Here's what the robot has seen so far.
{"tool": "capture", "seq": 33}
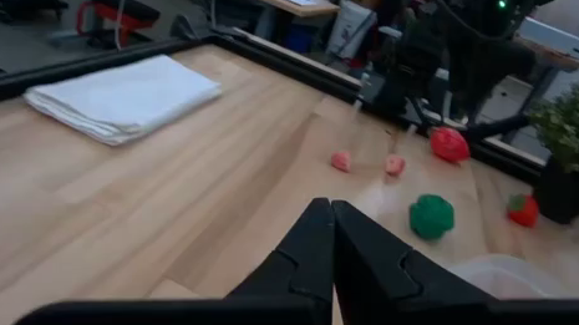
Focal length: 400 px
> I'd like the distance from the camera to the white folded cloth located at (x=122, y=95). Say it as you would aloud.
Forty-seven centimetres
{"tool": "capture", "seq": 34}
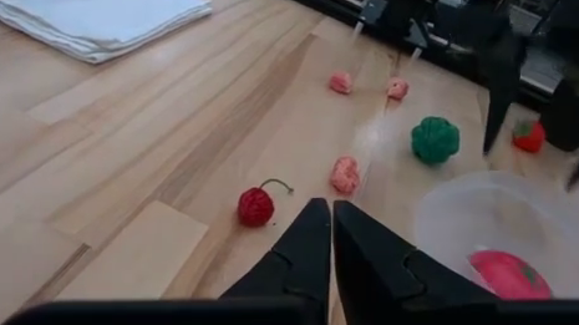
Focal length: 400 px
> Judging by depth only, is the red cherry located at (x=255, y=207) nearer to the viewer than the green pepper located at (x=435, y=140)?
Yes
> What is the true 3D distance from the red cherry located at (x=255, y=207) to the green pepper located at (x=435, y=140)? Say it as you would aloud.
Twenty-two centimetres
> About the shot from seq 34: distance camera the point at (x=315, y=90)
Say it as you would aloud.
Forty-seven centimetres
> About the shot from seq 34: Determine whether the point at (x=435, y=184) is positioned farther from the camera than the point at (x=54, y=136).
Yes
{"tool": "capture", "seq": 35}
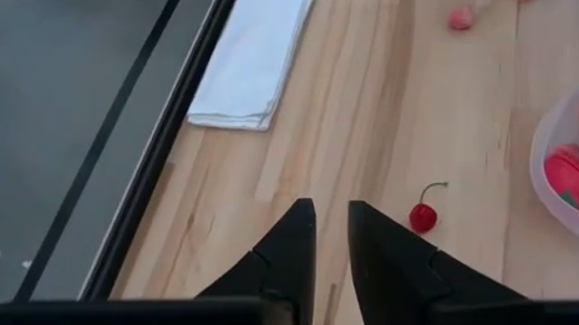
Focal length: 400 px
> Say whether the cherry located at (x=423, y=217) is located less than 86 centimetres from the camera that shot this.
Yes
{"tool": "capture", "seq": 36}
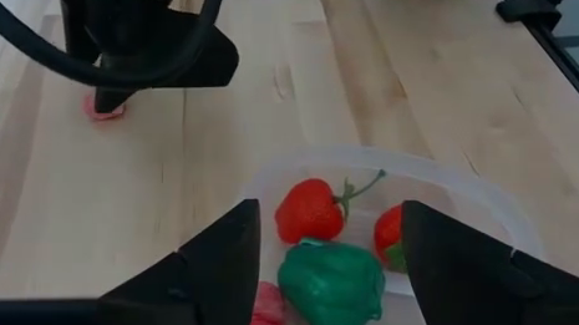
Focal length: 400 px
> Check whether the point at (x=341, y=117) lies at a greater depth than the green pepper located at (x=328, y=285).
Yes
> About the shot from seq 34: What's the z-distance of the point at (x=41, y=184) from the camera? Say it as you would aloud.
Twenty-five centimetres
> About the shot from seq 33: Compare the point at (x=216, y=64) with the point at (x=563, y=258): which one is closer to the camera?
The point at (x=563, y=258)
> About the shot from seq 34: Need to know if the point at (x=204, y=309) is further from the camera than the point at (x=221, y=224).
No
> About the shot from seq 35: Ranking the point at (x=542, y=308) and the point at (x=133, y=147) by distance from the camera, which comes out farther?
The point at (x=133, y=147)
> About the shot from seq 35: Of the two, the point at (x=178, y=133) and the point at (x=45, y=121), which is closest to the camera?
The point at (x=178, y=133)
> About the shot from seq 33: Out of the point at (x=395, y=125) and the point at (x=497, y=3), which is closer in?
The point at (x=497, y=3)
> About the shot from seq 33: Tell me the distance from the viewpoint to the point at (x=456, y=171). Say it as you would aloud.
Sixty-six centimetres
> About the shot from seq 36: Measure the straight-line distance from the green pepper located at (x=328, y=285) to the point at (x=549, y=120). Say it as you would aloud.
Twenty-six centimetres
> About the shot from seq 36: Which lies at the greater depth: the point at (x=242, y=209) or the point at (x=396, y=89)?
The point at (x=396, y=89)
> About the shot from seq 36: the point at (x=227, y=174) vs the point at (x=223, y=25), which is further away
The point at (x=223, y=25)
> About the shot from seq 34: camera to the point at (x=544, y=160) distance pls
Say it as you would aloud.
Fifty-five centimetres
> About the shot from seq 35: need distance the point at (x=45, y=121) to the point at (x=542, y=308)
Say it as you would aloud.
Two hundred thirty-one centimetres
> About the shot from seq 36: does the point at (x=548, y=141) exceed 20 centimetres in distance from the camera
Yes
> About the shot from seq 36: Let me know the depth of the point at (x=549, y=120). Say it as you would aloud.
Thirty-three centimetres
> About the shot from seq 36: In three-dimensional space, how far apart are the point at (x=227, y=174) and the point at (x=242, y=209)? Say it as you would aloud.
Twenty centimetres
